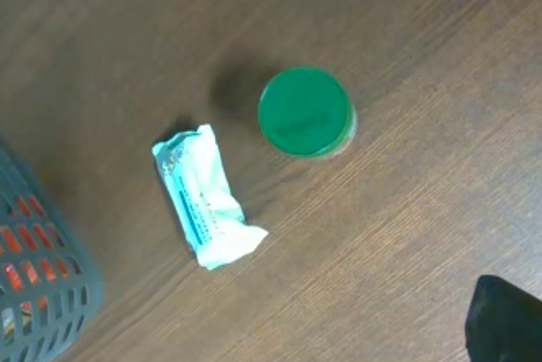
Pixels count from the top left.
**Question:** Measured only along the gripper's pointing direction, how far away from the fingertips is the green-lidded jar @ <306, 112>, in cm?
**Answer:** Roughly 28.2 cm.

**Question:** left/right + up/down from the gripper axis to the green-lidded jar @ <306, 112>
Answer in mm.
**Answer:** Move the gripper 78 mm right and 93 mm down.

